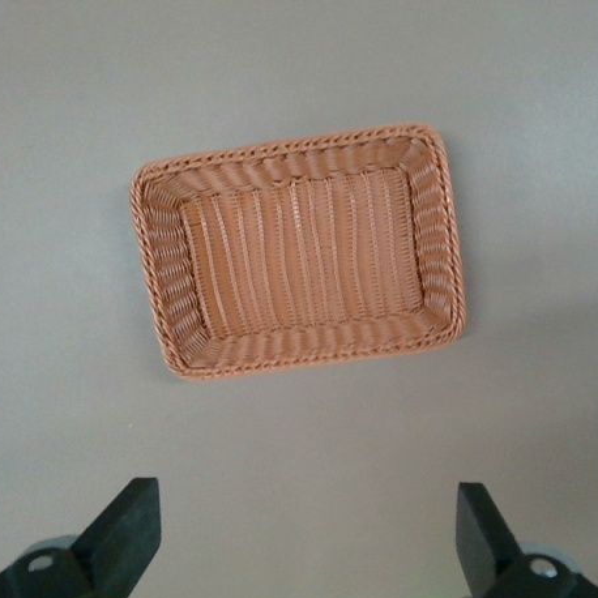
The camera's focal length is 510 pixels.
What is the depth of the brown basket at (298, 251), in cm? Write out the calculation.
True size ≈ 34.4 cm
Edges: (146, 275), (456, 230)
Size in pixels = √((456 − 146)² + (275 − 230)²) = 313 px
Depth = focal length × true size ÷ size in pixels = 510 × 34.4 ÷ 313 = 56.1 cm
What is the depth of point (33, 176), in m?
0.607
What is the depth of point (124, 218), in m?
0.613
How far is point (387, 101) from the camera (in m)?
0.590
